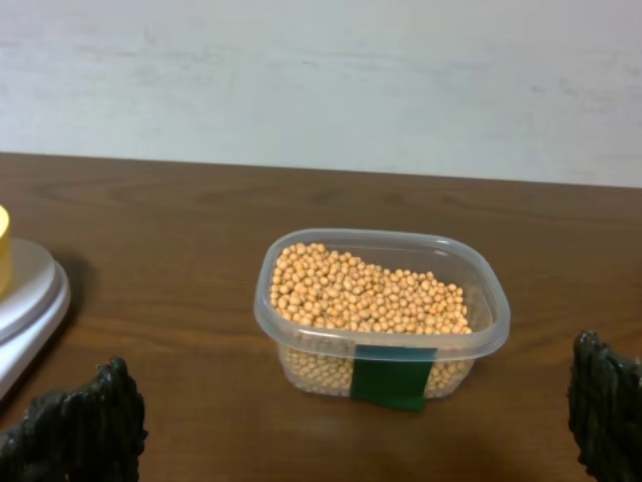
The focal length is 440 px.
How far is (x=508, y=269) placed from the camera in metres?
0.432

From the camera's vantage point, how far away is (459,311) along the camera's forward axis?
29.6cm

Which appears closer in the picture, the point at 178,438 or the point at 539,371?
the point at 178,438

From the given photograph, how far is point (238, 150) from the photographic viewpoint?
1.964 ft

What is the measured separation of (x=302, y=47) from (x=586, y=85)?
14.45 inches

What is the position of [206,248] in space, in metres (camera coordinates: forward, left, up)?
(0.438, 0.113, -0.007)

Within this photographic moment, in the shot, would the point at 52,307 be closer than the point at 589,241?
Yes

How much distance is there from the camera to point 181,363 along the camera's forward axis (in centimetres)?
31.3

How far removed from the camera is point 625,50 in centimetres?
51.8

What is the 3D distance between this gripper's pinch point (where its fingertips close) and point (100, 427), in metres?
0.047

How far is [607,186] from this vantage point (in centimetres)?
61.7

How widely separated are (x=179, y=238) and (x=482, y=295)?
302 mm

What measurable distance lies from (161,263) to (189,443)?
0.194 meters

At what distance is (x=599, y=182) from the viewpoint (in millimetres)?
610

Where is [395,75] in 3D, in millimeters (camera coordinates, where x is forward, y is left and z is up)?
(541, -94, 208)

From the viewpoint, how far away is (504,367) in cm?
32.2

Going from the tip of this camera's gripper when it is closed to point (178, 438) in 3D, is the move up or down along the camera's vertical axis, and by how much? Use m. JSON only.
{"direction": "down", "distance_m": 0.084}

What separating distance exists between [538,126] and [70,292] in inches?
22.71

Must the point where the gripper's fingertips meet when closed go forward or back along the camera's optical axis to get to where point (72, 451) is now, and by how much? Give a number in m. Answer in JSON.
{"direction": "back", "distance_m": 0.020}

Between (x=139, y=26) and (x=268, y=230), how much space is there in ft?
0.961

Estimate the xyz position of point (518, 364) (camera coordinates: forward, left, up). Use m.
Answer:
(0.324, -0.151, -0.095)

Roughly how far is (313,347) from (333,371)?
34mm

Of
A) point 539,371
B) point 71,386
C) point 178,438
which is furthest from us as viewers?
point 539,371

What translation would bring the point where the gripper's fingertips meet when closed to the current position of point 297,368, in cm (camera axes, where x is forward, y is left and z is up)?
(18.1, 1.9, -4.6)

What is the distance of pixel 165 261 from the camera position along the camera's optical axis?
0.415m

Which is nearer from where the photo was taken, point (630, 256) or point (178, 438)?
point (178, 438)

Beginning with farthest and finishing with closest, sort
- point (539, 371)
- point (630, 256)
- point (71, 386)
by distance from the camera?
point (630, 256) → point (539, 371) → point (71, 386)
